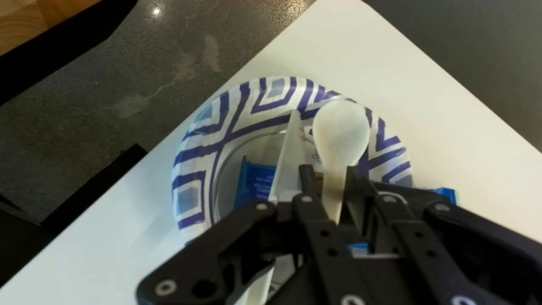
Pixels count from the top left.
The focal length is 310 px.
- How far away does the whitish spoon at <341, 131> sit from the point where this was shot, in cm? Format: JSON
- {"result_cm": 19.0}
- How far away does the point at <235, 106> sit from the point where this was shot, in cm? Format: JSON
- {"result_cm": 17.6}
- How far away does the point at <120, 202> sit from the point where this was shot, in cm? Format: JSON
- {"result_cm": 17.0}
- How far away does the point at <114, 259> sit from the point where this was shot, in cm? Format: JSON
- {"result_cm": 16.1}
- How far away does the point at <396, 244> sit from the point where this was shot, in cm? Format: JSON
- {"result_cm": 9.8}
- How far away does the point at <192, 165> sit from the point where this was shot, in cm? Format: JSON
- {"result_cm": 15.8}
